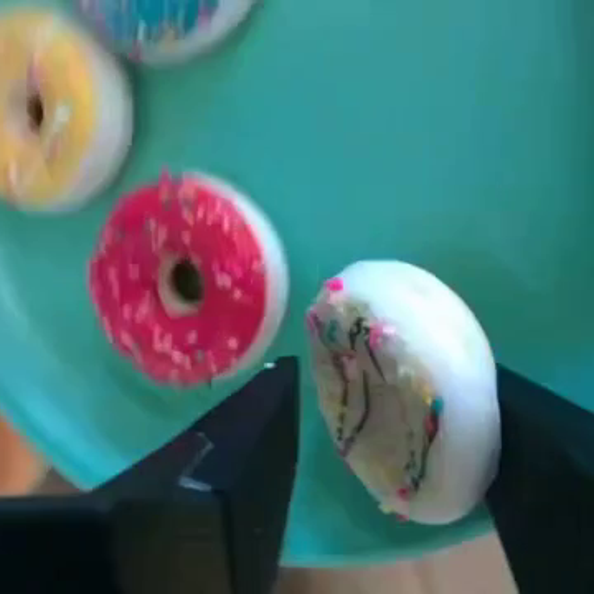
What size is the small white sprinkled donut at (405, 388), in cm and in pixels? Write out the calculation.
Real size: about 4.5 cm
Opposite edges: (392, 261), (418, 522)
Apparent size = sqrt((418 - 392)^2 + (522 - 261)^2) = 262 px
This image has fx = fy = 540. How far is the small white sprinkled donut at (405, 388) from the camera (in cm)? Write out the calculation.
Distance from the camera = focal length * real size / apparent size = 540 * 4.5 / 262 = 9.3 cm
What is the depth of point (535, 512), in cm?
7.7
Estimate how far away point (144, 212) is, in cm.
12.5
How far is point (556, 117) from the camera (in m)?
0.107
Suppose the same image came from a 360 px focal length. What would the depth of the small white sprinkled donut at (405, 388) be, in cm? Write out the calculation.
Distance from the camera = focal length * real size / apparent size = 360 * 4.5 / 262 = 6.2 cm
